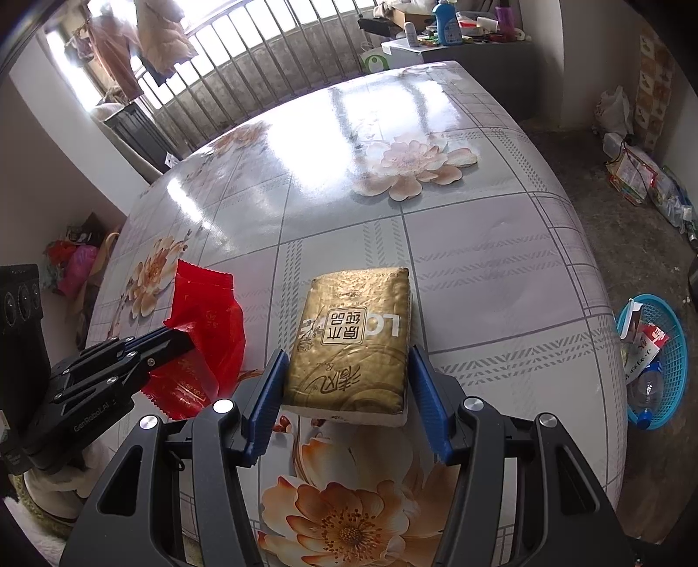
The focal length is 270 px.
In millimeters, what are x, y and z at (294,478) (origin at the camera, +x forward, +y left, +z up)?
(118, 28, -103)

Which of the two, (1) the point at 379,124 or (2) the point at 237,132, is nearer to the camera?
(1) the point at 379,124

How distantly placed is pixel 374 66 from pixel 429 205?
6.975ft

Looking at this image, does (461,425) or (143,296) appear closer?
(461,425)

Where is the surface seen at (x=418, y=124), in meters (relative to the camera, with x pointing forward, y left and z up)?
(0.233, -0.075, 0.170)

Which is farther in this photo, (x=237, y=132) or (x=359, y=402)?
(x=237, y=132)

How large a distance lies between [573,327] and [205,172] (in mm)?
471

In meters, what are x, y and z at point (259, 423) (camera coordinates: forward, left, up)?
(0.075, 0.028, -0.043)

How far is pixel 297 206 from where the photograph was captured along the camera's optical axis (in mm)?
224

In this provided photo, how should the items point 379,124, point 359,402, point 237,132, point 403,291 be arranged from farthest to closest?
point 237,132
point 379,124
point 403,291
point 359,402

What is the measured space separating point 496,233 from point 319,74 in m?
2.289

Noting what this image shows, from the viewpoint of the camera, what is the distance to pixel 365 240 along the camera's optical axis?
0.594 feet

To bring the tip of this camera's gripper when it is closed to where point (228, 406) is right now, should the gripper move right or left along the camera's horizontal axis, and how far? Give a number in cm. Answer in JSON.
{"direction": "left", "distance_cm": 3.9}

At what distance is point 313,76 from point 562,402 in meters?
2.402

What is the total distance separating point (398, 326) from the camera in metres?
0.108

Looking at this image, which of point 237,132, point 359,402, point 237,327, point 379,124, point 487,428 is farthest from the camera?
point 237,132

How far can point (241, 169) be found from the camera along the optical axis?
303mm

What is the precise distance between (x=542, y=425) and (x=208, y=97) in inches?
101.16

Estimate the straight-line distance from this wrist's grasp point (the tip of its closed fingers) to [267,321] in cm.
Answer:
7.3

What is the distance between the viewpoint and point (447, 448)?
0.205 feet

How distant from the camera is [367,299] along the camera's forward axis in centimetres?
11.9

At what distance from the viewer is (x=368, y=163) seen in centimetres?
22.1

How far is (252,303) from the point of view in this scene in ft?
0.615

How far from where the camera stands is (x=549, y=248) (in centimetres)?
13.2

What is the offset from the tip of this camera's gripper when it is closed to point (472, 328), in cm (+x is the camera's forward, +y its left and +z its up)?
(0.0, -6.5, 1.6)

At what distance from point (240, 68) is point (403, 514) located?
2.466m

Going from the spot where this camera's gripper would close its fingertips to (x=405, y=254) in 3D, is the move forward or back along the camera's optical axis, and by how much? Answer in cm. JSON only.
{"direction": "forward", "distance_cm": 3.6}
